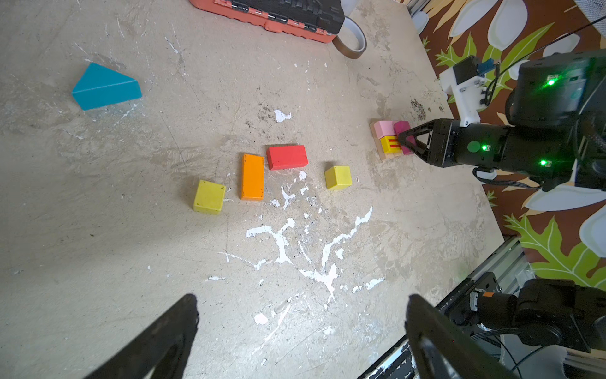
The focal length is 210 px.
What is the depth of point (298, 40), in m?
0.411
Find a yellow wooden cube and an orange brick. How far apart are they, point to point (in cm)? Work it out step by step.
Yellow wooden cube: pixel (337, 175), depth ~ 32.9 cm
Orange brick: pixel (253, 163), depth ~ 29.0 cm
Gap in the image plane ~ 12.2 cm
Depth gap = 32.9 - 29.0 = 3.9 cm
Total distance = sqrt(gap in the image plane**2 + depth gap**2) = sqrt(12.2**2 + 3.9**2) = 12.8 cm
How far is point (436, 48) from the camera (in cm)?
68.8
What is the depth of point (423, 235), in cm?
42.7
